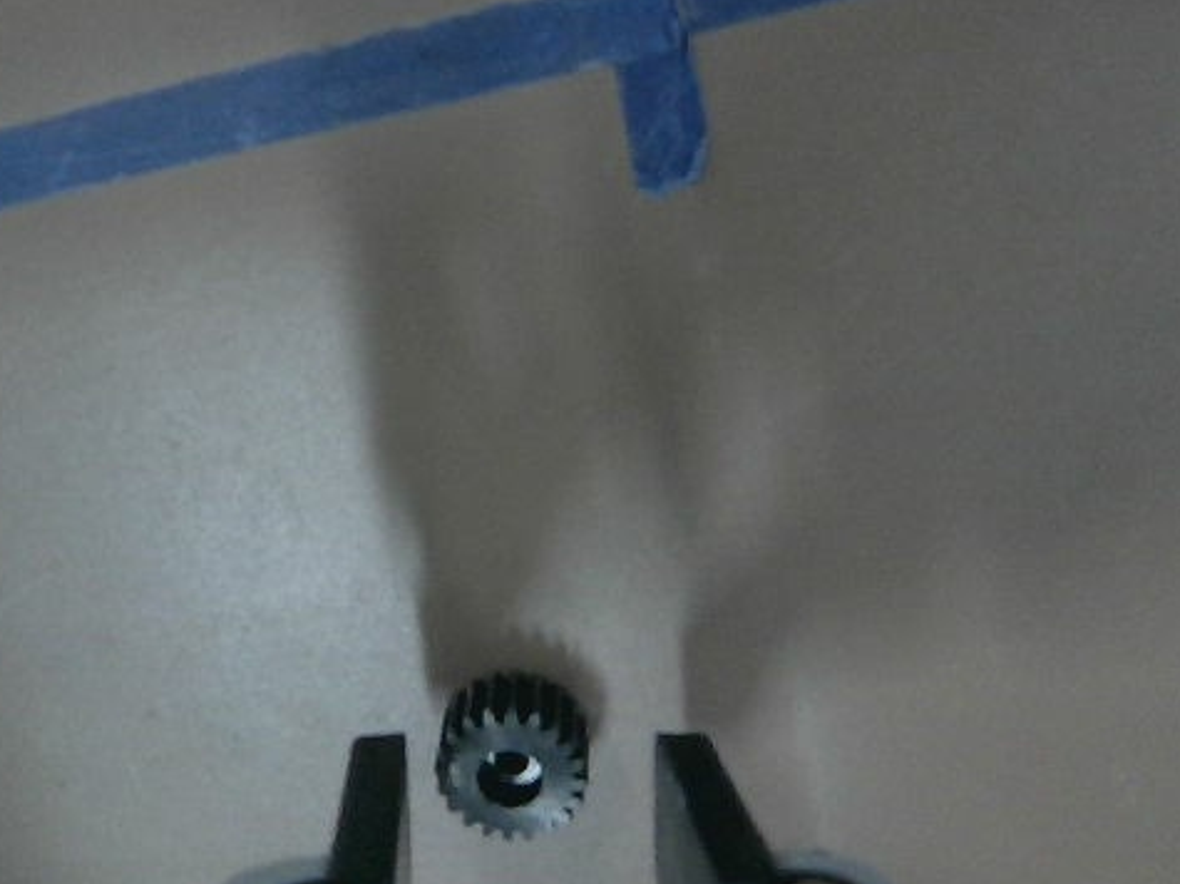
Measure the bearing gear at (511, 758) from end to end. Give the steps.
Real size ≈ 2.2 cm
Opposite edges: (511, 674), (511, 838)
Size in pixels = 838 - 674 = 164 px
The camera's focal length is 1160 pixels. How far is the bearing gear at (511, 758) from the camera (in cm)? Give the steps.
Depth = focal length · real size / size in pixels = 1160 · 2.2 / 164 = 15.6 cm
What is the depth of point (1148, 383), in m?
0.146
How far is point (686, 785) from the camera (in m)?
0.140
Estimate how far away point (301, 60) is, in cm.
14.7
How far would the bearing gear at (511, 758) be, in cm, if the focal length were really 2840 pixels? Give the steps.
Depth = focal length · real size / size in pixels = 2840 · 2.2 / 164 = 38.1 cm
